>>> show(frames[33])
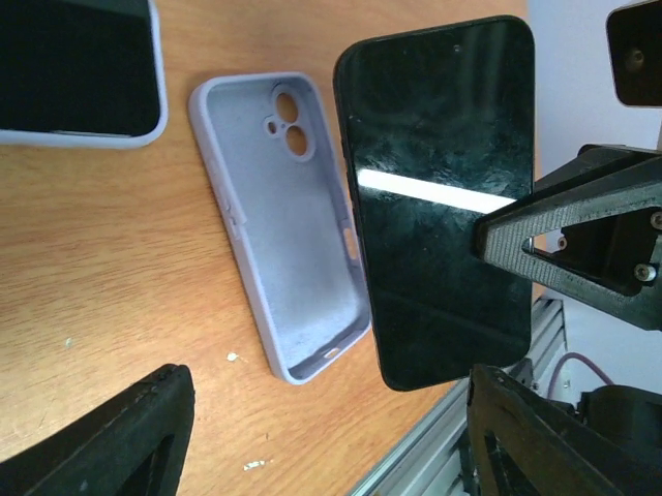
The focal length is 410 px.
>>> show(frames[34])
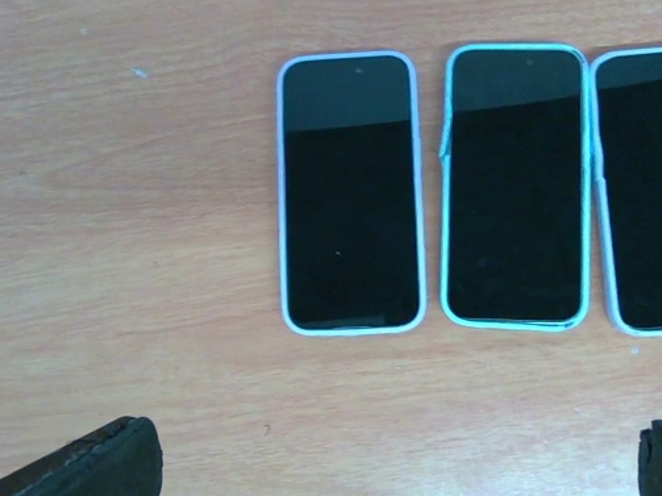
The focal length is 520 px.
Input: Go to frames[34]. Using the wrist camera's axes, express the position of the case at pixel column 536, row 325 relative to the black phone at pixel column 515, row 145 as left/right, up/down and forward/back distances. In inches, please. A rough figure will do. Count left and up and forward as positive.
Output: [0, -4, 0]
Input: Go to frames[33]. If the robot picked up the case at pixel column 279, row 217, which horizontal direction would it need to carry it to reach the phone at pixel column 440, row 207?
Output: right
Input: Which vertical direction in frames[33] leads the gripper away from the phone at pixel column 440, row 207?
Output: down
